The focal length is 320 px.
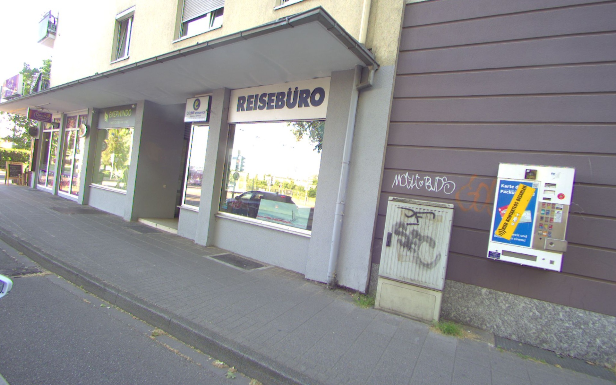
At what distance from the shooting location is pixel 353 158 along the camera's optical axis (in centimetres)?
456

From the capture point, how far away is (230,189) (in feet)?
21.1

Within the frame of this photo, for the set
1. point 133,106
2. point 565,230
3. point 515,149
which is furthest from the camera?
point 133,106

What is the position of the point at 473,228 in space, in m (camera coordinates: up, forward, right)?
(-0.32, 3.84, 1.98)

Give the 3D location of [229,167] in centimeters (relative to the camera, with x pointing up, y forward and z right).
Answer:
(66, 651, -165)

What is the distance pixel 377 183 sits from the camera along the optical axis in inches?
170

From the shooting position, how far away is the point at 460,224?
3.89 metres

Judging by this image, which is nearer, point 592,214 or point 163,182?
point 592,214

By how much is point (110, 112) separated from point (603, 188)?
11.7 metres

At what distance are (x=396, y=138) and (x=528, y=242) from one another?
6.31 ft

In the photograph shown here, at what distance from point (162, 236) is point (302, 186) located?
4.23m

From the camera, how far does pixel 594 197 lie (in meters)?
3.29

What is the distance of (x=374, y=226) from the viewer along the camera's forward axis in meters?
4.31

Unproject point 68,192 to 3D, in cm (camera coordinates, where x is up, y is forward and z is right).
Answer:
(31, 1175, -893)

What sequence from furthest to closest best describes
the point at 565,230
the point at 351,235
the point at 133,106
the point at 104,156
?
the point at 104,156 → the point at 133,106 → the point at 351,235 → the point at 565,230

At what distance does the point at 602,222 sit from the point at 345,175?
2.86m

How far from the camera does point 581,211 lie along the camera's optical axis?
11.0ft

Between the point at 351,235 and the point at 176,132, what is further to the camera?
the point at 176,132

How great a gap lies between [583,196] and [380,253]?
229 cm

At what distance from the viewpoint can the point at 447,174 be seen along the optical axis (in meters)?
3.98

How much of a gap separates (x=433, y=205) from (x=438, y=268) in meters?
0.70

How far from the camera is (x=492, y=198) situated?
3.73 metres

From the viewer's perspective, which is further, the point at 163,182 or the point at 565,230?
the point at 163,182
